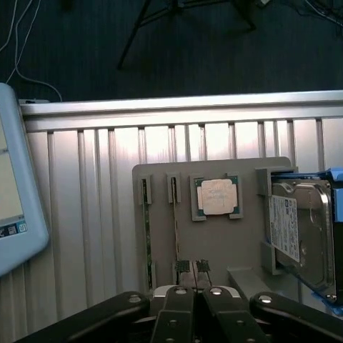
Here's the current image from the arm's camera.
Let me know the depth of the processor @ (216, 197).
It's 35.1 cm away.
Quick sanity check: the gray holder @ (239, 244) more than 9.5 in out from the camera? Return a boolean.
True
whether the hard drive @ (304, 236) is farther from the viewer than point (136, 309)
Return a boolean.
True
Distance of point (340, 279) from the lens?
Roughly 21.8 cm.
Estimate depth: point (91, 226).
It's about 36.8 cm away.
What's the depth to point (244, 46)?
Looks like 121.7 cm.
